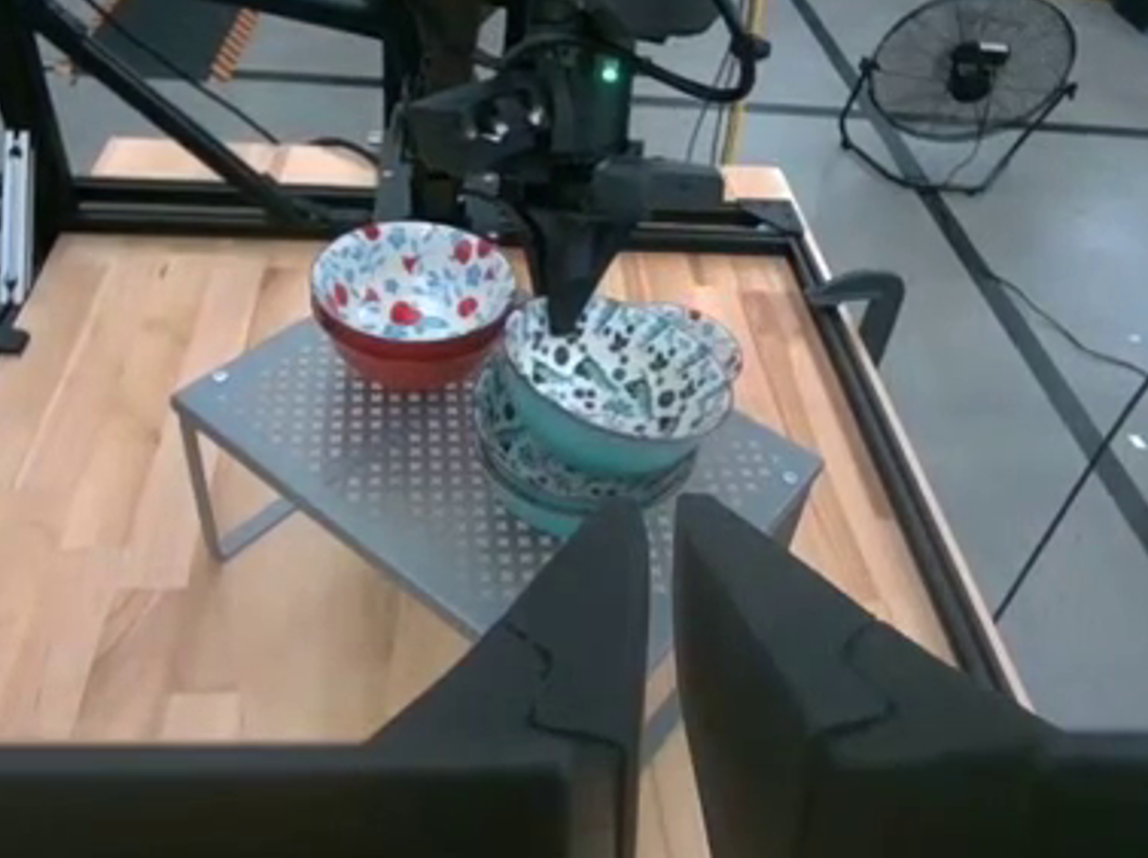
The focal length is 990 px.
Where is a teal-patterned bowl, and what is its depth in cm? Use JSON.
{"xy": [622, 387], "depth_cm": 52.1}
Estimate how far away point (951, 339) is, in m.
2.33
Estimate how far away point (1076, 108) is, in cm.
339.7
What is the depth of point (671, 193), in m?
0.45
